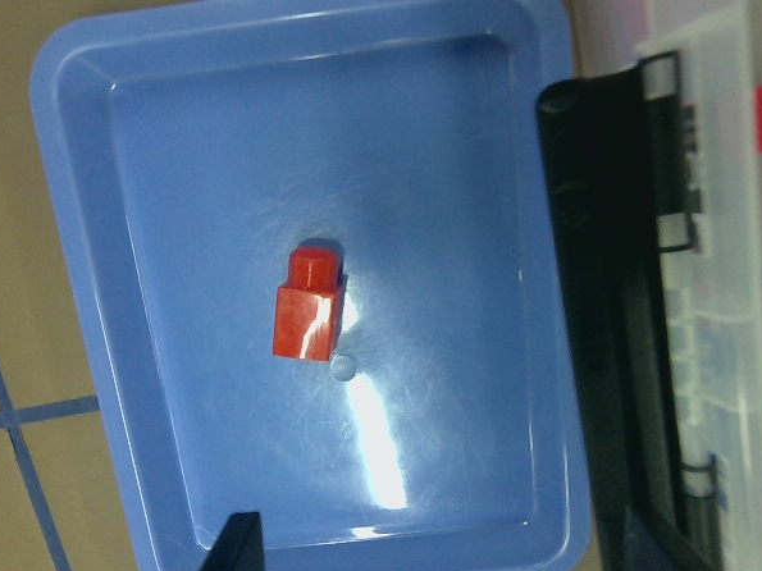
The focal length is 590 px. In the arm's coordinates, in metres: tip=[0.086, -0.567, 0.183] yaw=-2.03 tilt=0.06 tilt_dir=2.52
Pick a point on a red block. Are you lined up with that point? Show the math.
Red block: at (306, 319)
Going straight down, the gripper lands at: (420, 353)
Offset right in the image: about -0.059 m
Offset up in the image: about 0.028 m
Image right, in the arm's axes = (cos(yaw), sin(yaw)) = (cos(-2.03), sin(-2.03)) = (-0.443, -0.896)
Image up, in the arm's axes = (-sin(yaw), cos(yaw)) = (0.896, -0.443)
Move = offset right * image right + offset up * image up = -0.059 * (-0.443, -0.896) + 0.028 * (0.896, -0.443) = (0.051, 0.040) m
Goal = tip + move = (0.086, -0.567) + (0.051, 0.040) = (0.137, -0.527) m
Length of the move = sqrt(0.051^2 + 0.040^2) = 0.065 m
Lined up (within 0.02 m)? 0.065 >= 0.02, so no
